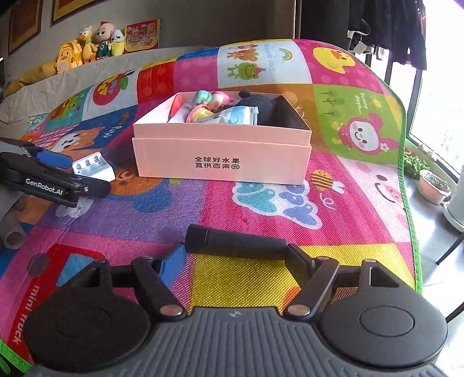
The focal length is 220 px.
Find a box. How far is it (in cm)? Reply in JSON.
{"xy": [273, 153], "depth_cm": 22.7}
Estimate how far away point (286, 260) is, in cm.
14.1
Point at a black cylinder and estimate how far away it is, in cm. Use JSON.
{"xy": [202, 240], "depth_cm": 14.4}
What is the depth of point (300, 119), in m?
0.251
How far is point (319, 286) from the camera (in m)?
0.071
